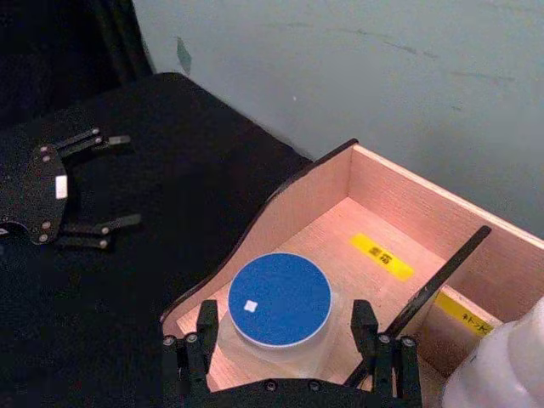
Tell me how wide the blue lid is.
(A) 20.2 centimetres (B) 10.2 centimetres (C) 5.1 centimetres
Answer: (C)
Could you figure out which of the blue lid and the yellow label is farther away?
(A) the blue lid (B) the yellow label
Answer: (B)
